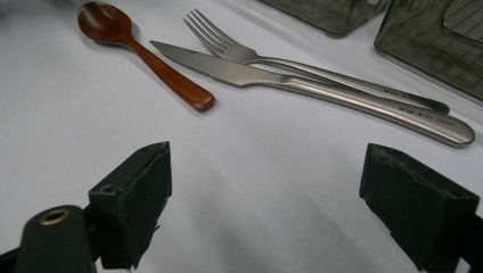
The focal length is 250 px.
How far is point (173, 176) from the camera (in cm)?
13.7
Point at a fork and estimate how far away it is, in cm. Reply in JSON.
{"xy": [227, 48], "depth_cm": 20.2}
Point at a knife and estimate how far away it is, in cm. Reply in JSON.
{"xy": [441, 127], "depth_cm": 13.7}
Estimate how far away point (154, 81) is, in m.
0.19
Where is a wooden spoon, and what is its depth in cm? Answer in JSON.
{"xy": [105, 23], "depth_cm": 21.8}
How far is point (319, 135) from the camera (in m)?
0.15
